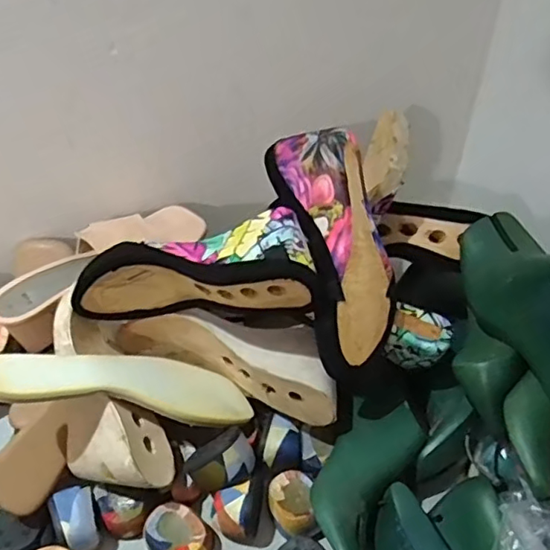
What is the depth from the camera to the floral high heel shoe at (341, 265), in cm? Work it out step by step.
Edge pixels: (303, 132), (369, 361)
Real size across the line of sight ≈ 21.0 cm
Apparent size = √((369 − 303)² + (361 − 132)²) = 238 px
Focal length ≈ 570 px
Distance from the camera = focal length × real size / apparent size = 570 × 21.0 / 238 = 50.3 cm
